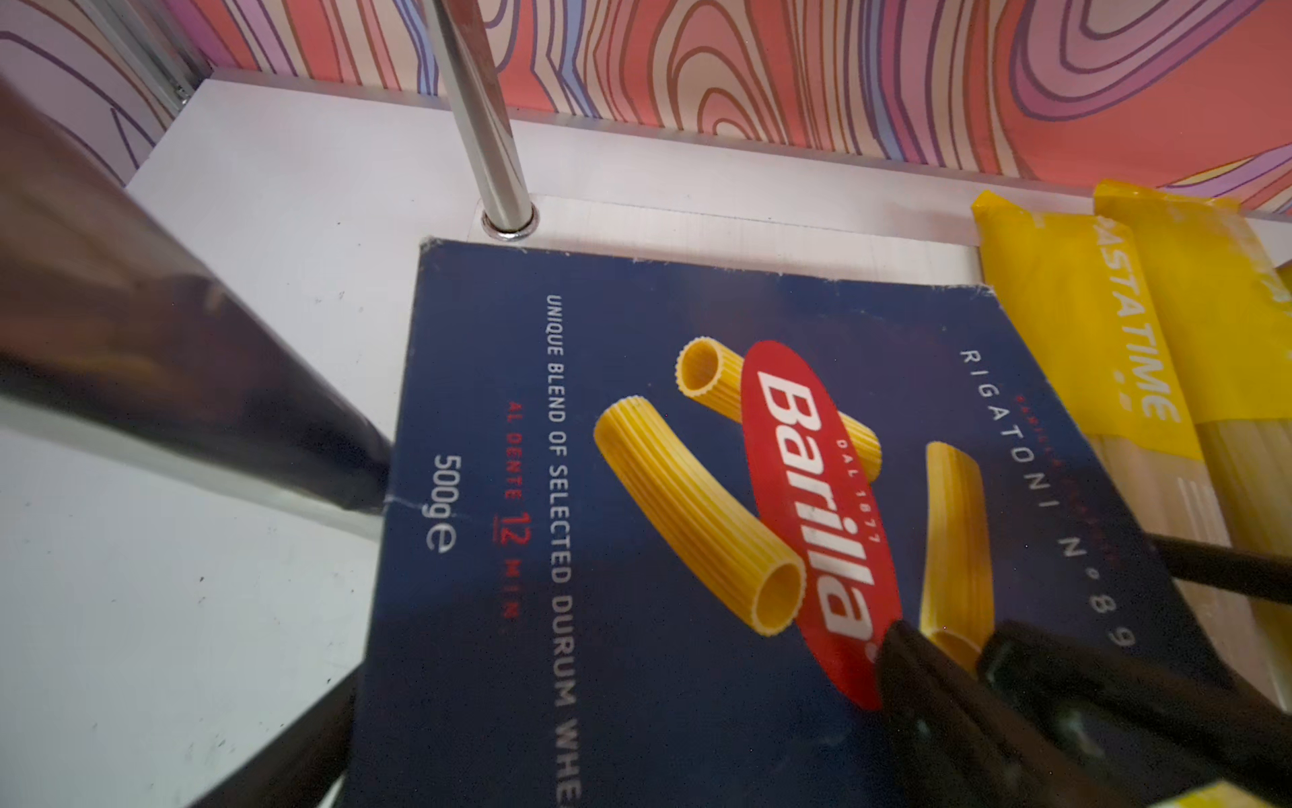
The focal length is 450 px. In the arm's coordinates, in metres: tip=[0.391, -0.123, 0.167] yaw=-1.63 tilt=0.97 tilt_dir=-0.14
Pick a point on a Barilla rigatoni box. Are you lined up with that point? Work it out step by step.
Barilla rigatoni box: at (715, 466)
Spot straight below the gripper: (647, 657)
Offset right in the image ≈ 0.016 m
Offset up in the image ≈ 0.038 m
Image right, in the arm's axes = (cos(yaw), sin(yaw)) = (cos(-1.63), sin(-1.63)) = (-0.059, -0.998)
Image up, in the arm's axes = (-sin(yaw), cos(yaw)) = (0.998, -0.059)
Move = offset right × image right + offset up × image up = 0.016 × (-0.059, -0.998) + 0.038 × (0.998, -0.059) = (0.037, -0.018) m
Target = tip + move = (0.391, -0.123) + (0.037, -0.018) = (0.428, -0.141) m
Distance to move = √(0.037² + (-0.018)²) = 0.041 m
Lined up (within 0.02 m)? 0.041 ≥ 0.02, so no
